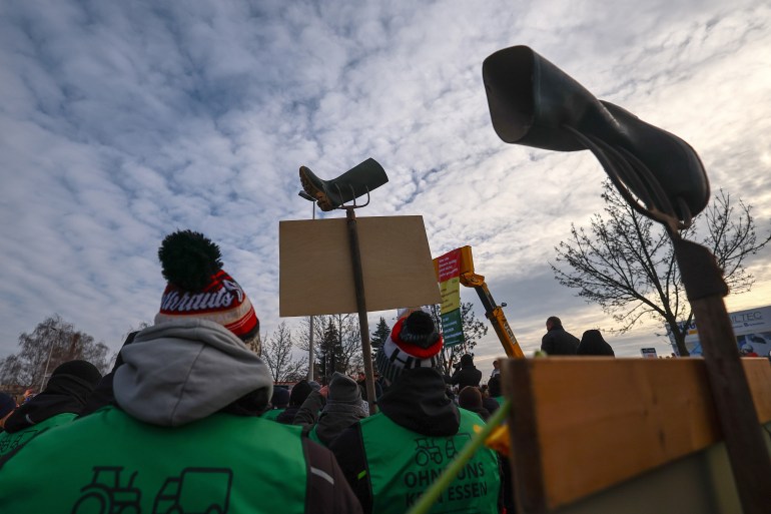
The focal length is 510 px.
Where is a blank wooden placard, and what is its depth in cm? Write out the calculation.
Position in the image: (334, 271)
Edge pixels: (280, 269), (433, 263)
Apparent size = sqrt((433 - 280)^2 + (269 - 263)^2) = 153 px
Real size ≈ 68.1 cm
Depth = focal length * real size / apparent size = 510 * 68.1 / 153 = 227.0 cm
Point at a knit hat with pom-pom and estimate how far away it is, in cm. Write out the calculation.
Position in the image: (202, 286)
Edge pixels: (163, 239), (251, 340)
Apparent size = sqrt((251 - 163)^2 + (340 - 239)^2) = 134 px
Real size ≈ 33.8 cm
Depth = focal length * real size / apparent size = 510 * 33.8 / 134 = 128.6 cm
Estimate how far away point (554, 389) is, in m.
0.684
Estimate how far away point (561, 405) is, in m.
0.688
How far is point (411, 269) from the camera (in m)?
2.338
